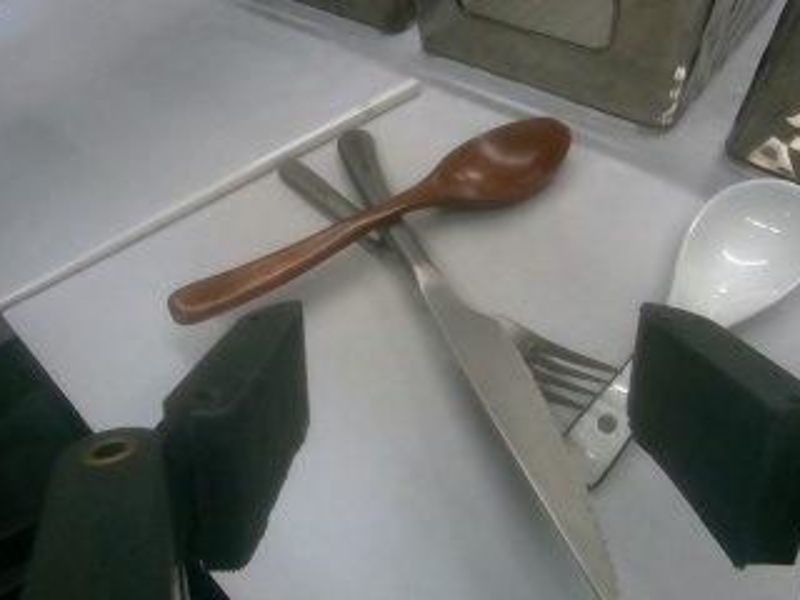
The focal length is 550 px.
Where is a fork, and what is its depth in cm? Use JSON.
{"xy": [573, 378], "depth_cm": 18.9}
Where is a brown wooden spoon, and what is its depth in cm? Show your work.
Position in the image: (503, 163)
Edge pixels: (168, 299), (569, 138)
Size in pixels = √((569 - 168)² + (299 - 138)²) = 432 px
Physical size ≈ 17.7 cm
Depth = focal length · physical size / size in pixels = 550 · 17.7 / 432 = 22.5 cm
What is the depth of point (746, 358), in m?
0.08
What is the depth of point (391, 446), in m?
0.19
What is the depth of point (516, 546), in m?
0.16
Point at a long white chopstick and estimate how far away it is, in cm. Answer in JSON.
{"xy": [403, 93], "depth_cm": 29.3}
